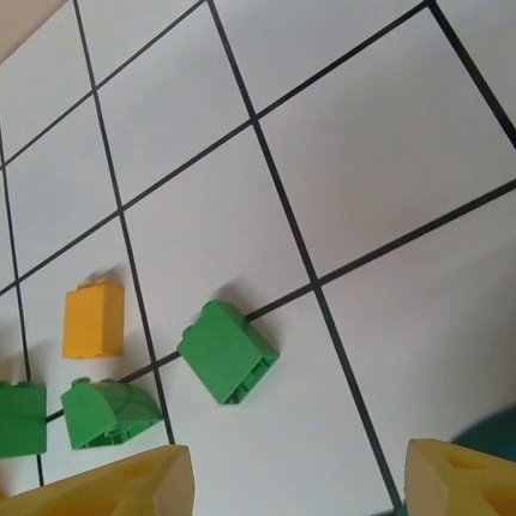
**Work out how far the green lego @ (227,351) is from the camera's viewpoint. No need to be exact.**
Around 21 centimeters.

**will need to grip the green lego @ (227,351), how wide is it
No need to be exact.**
Around 4 centimeters.

